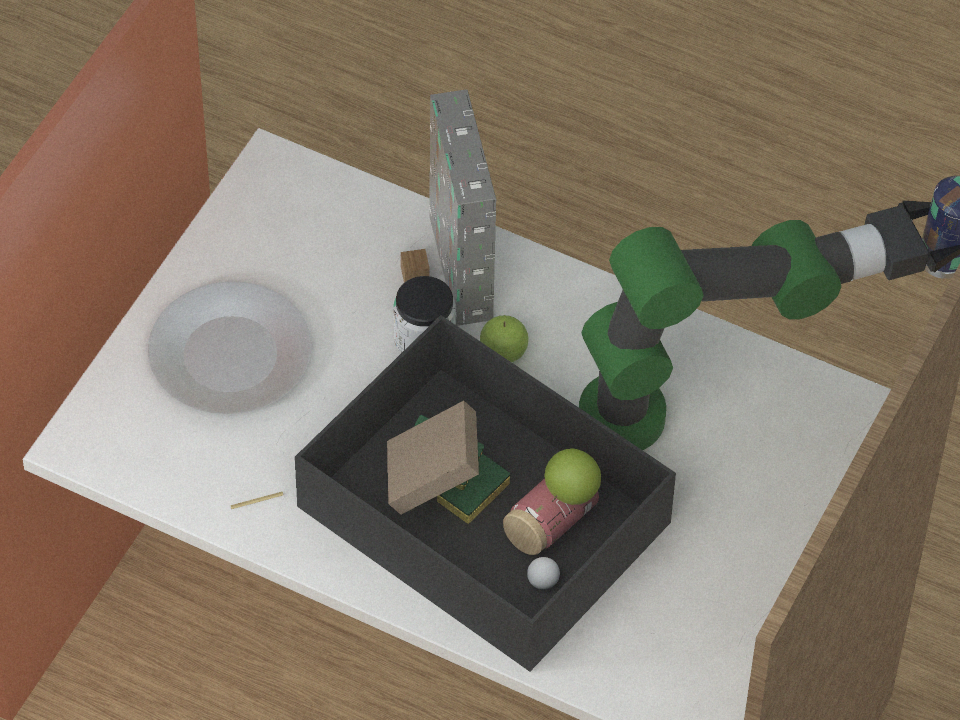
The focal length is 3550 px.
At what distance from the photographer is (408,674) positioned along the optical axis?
5.50m

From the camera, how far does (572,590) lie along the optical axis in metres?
4.57

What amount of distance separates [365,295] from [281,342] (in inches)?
5.65

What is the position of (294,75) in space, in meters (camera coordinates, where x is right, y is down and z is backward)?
(-0.324, -0.497, -6.203)

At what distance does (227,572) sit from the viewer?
5.61 m

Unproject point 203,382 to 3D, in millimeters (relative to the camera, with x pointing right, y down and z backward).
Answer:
(-379, 31, -4863)

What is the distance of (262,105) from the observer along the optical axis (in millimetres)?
6163

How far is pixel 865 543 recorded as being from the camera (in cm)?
460.1

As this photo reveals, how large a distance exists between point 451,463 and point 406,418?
260 mm

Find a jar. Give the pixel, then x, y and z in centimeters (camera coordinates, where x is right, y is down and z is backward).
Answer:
(420,308), at (-8.1, -7.0, -482.5)

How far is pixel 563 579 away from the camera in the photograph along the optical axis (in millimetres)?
4687

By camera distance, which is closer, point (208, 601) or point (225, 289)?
point (225, 289)

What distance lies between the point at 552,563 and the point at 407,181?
154.1cm

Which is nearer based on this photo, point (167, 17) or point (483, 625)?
point (483, 625)

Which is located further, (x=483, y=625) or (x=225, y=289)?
(x=225, y=289)

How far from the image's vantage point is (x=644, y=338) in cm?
463.8

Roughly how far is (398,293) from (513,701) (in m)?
0.90

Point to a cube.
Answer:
(414, 264)

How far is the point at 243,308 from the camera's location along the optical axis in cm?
493.1
